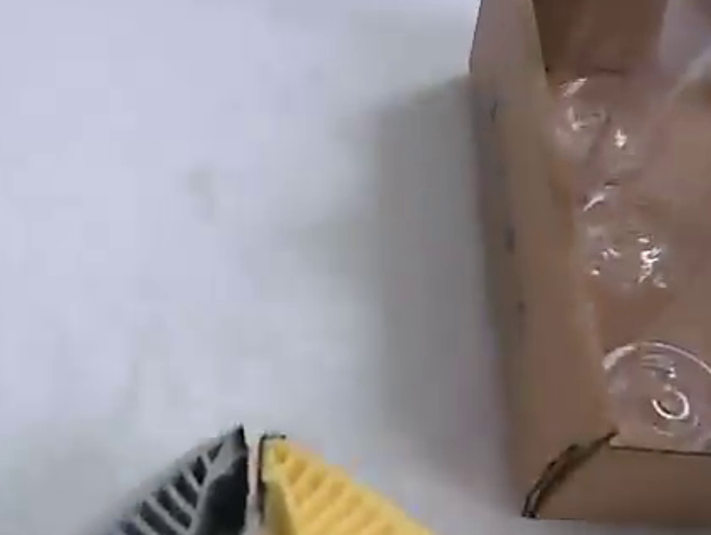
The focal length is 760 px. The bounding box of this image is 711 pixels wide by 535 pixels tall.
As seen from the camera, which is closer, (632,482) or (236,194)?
(632,482)

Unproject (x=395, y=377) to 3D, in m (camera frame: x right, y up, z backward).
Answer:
(0.010, -0.028, -0.190)

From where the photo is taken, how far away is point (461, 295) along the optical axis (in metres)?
0.204

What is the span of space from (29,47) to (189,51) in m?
0.053

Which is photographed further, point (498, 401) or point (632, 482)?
point (498, 401)

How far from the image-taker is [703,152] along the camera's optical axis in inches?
9.19

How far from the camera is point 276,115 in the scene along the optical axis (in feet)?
0.774

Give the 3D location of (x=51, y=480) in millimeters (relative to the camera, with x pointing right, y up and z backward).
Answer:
(-71, -50, -172)

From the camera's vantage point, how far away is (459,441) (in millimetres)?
182

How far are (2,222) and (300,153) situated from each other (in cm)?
8.8

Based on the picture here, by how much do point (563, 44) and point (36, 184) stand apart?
0.164 meters

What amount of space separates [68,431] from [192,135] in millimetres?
97

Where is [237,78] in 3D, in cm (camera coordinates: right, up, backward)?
(-3.8, 6.0, -24.4)

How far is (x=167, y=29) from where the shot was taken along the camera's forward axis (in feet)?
0.837

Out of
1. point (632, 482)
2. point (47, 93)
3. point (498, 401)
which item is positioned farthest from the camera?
point (47, 93)

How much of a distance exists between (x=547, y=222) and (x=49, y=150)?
0.482ft

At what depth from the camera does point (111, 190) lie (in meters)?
0.218

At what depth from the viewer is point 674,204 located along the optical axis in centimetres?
22.3

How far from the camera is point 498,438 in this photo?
18.3 centimetres

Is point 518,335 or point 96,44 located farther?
point 96,44

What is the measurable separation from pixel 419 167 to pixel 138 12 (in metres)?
0.113

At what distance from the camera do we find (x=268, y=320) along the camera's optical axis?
19.7cm

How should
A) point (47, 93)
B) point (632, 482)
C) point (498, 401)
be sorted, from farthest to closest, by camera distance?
1. point (47, 93)
2. point (498, 401)
3. point (632, 482)
